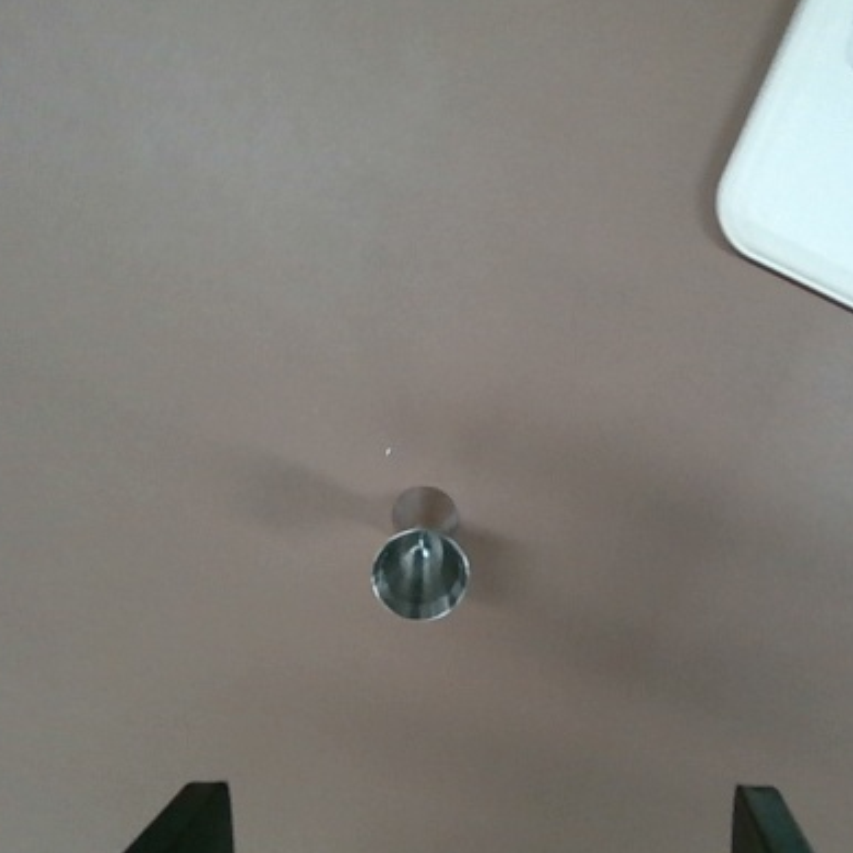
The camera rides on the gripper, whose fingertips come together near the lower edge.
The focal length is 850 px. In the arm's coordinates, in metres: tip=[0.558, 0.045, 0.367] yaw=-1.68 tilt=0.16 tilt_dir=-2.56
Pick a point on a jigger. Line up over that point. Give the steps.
Jigger: pixel (422, 566)
Where the gripper would land: (458, 491)
Offset right in the picture ~ -0.020 m
Offset up in the picture ~ -0.018 m
Picture right, in the arm's axes = (cos(yaw), sin(yaw)) = (cos(-1.68), sin(-1.68)) = (-0.109, -0.994)
Picture up, in the arm's axes = (-sin(yaw), cos(yaw)) = (0.994, -0.109)
Move = offset right * picture right + offset up * picture up = -0.020 * (-0.109, -0.994) + (-0.018) * (0.994, -0.109) = (-0.016, 0.022) m
Goal = tip + move = (0.558, 0.045) + (-0.016, 0.022) = (0.542, 0.067) m
Distance to move = sqrt((-0.016)**2 + 0.022**2) = 0.027 m
Lined up to begin with (within 0.02 m)? 0.027 >= 0.02, so no
